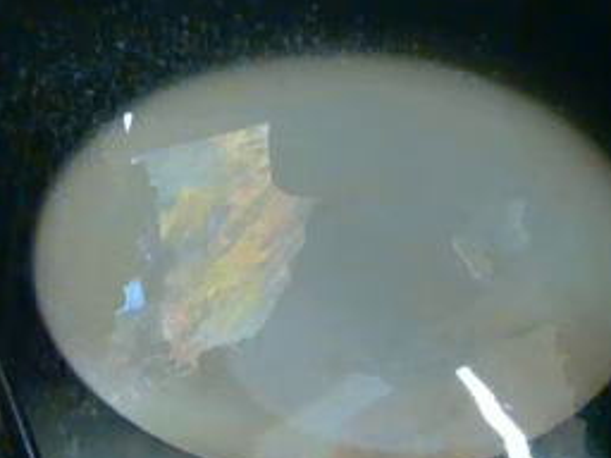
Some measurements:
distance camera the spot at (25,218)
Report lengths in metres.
0.066 metres
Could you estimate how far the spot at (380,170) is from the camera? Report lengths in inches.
2.4 inches
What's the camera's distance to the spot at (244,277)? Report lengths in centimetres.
6.9 centimetres
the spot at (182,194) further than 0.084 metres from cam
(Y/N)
N
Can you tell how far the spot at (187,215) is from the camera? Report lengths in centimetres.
6.5 centimetres
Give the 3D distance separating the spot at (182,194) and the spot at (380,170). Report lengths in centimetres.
1.6 centimetres
